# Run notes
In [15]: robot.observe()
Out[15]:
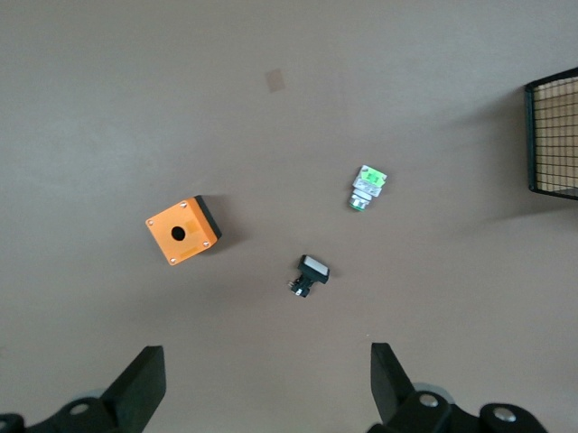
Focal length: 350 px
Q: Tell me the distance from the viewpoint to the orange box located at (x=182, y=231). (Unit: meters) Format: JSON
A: {"value_m": 0.515}
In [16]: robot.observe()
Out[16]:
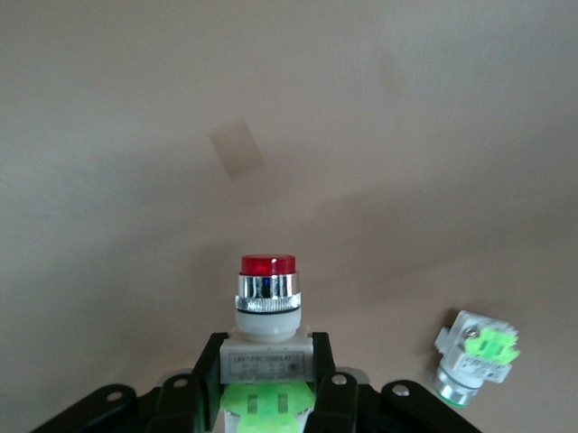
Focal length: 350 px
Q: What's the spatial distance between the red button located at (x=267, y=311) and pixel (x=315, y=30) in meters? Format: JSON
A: {"value_m": 0.152}
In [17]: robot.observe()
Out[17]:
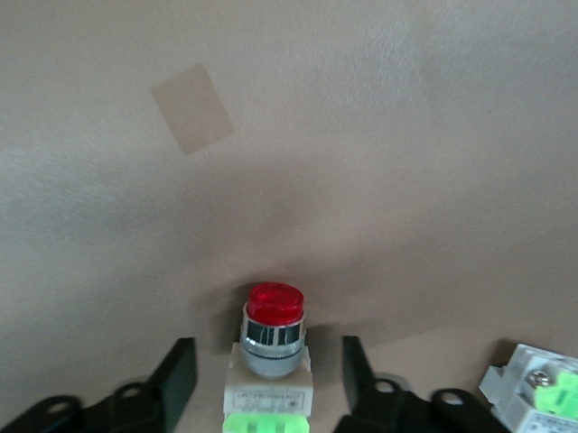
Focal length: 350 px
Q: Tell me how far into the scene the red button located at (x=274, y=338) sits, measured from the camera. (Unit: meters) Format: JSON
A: {"value_m": 0.137}
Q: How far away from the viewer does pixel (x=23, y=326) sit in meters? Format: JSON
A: {"value_m": 0.158}
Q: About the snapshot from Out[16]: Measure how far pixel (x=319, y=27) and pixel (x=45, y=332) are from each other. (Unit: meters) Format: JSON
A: {"value_m": 0.267}
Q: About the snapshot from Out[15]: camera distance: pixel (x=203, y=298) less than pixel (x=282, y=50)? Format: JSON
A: {"value": false}
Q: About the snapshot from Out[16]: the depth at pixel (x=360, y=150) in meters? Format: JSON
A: {"value_m": 0.211}
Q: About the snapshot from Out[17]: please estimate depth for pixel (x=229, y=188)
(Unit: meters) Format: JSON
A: {"value_m": 0.148}
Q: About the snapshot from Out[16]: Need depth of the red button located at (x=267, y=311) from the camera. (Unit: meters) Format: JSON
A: {"value_m": 0.143}
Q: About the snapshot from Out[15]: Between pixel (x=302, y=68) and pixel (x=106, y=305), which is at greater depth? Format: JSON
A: {"value": "pixel (x=106, y=305)"}
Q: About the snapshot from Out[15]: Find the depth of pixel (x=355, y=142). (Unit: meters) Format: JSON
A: {"value_m": 0.525}
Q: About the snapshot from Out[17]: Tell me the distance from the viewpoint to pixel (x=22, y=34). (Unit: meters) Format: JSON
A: {"value_m": 0.130}
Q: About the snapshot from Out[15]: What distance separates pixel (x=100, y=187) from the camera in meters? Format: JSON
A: {"value_m": 0.563}
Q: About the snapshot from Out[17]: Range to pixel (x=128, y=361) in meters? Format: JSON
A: {"value_m": 0.166}
